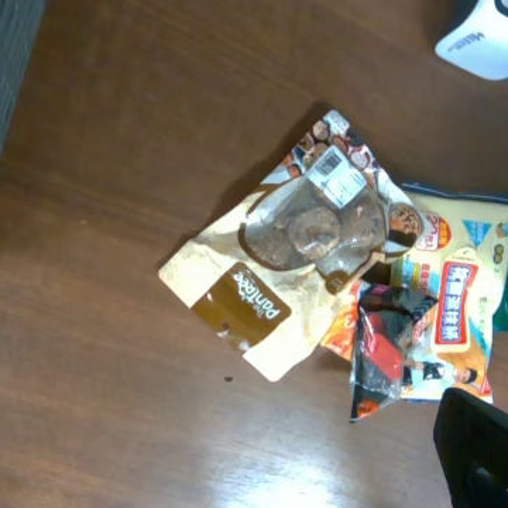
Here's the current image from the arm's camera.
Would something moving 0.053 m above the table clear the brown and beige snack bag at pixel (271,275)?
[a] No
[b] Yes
[b] Yes
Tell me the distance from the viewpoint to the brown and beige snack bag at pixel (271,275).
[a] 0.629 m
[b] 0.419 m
[b] 0.419 m
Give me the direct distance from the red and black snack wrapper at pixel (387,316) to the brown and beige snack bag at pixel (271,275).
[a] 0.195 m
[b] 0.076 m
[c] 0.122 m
[c] 0.122 m
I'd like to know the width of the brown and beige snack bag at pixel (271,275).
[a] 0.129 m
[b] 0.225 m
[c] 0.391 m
[a] 0.129 m
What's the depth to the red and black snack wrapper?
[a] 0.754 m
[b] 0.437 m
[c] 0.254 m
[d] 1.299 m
[b] 0.437 m
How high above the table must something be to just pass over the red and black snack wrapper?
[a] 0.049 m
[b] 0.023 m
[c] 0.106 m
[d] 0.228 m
[a] 0.049 m
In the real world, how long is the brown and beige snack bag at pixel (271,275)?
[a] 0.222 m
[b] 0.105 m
[a] 0.222 m
